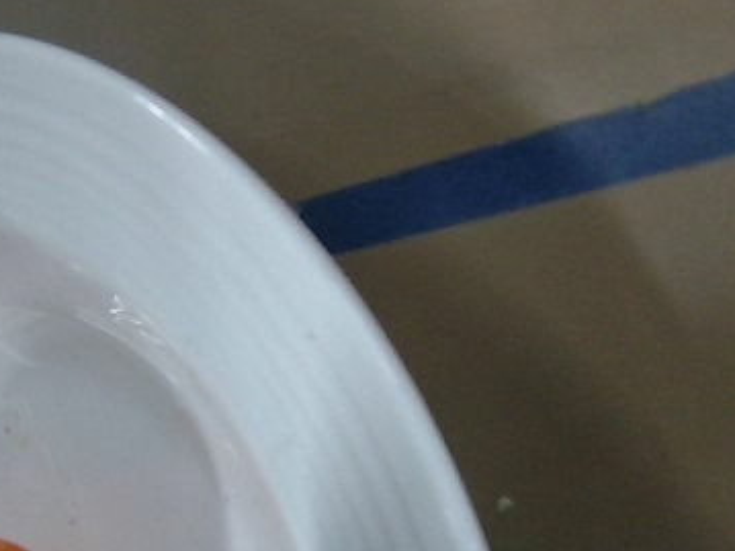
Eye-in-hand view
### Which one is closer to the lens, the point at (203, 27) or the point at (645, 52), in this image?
The point at (645, 52).

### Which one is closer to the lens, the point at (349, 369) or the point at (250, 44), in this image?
The point at (349, 369).

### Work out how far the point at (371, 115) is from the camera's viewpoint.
15.0 centimetres.

